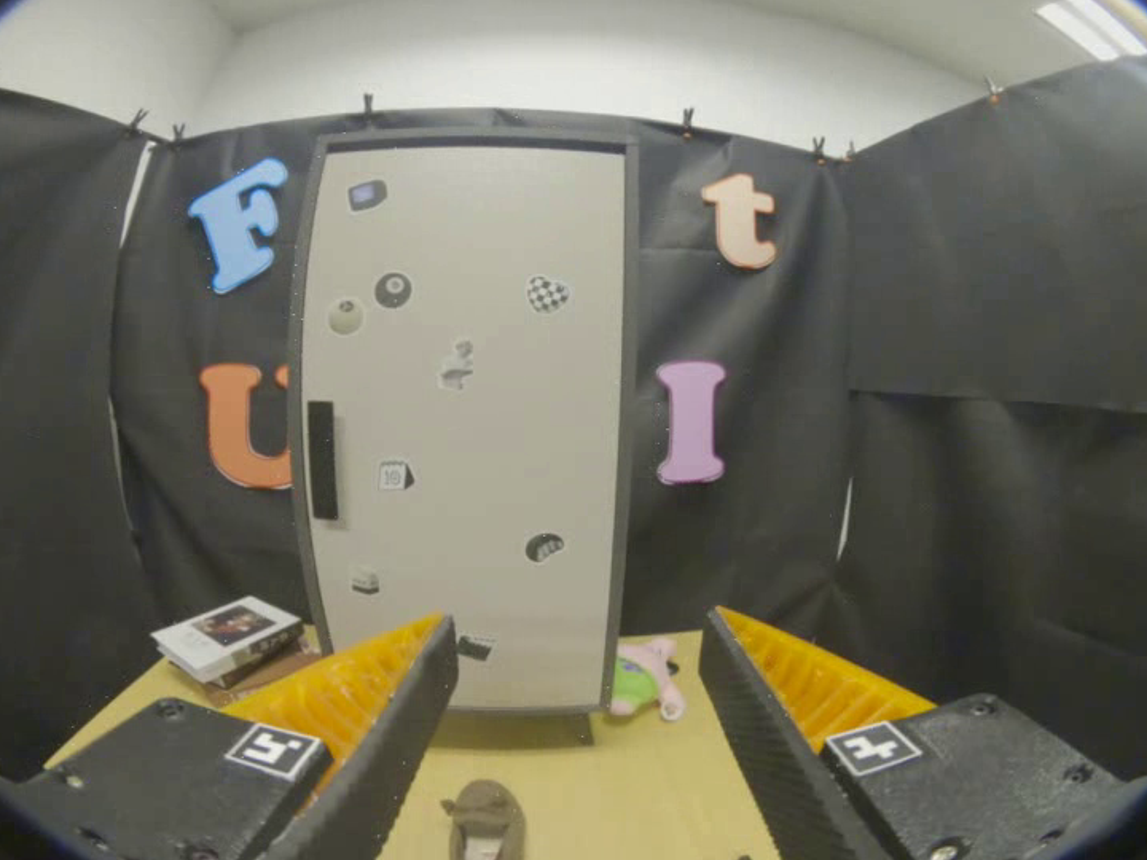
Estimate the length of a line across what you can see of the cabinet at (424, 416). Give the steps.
True size ≈ 35.6 cm
Endpoints: (300, 412), (622, 423)
Size in pixels = √((622 − 300)² + (423 − 412)²) = 322 px
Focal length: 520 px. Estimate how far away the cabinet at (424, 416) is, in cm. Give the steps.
Depth = focal length × true size / size in pixels = 520 × 35.6 / 322 = 57.5 cm
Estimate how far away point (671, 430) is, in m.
1.161
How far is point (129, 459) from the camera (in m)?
0.980
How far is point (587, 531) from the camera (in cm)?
57.9
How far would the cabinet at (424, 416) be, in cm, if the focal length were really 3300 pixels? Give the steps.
Depth = focal length × true size / size in pixels = 3300 × 35.6 / 322 = 364.8 cm
